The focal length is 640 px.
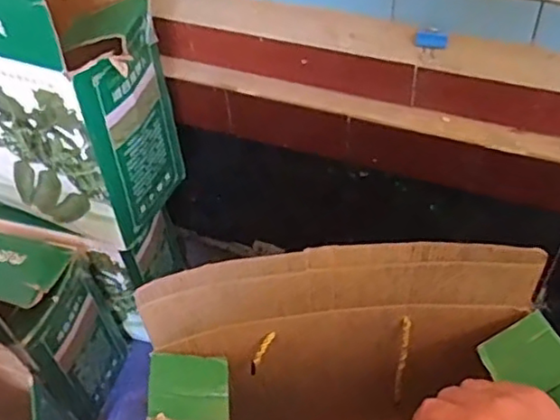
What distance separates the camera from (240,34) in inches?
28.19

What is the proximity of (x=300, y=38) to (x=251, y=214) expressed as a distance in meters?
0.37

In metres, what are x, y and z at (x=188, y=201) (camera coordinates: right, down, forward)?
(-0.141, -0.013, 1.008)

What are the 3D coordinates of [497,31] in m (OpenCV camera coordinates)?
(0.222, -0.183, 0.650)

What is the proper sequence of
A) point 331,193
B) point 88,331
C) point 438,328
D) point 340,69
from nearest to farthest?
1. point 438,328
2. point 340,69
3. point 88,331
4. point 331,193

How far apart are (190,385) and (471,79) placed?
40.3cm

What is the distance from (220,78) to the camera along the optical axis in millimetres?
732

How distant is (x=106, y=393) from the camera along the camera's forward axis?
2.987ft

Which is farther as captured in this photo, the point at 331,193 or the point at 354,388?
the point at 331,193

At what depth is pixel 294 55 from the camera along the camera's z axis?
0.70 meters

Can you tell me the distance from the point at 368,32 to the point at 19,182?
0.41 metres

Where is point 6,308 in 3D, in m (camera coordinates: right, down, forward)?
(-0.305, 0.110, 0.736)

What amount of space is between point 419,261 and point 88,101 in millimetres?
329

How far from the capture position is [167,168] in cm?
78.0

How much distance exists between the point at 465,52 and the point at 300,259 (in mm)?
286

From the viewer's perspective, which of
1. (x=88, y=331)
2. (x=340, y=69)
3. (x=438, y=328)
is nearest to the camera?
(x=438, y=328)

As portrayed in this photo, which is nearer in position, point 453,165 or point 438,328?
point 438,328

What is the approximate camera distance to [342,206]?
0.93 meters

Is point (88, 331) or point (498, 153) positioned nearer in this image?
point (498, 153)

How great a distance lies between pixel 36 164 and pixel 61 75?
5.85 inches

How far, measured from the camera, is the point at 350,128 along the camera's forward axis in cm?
71.3

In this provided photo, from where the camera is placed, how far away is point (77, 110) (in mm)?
593

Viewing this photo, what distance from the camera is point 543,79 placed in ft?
2.05
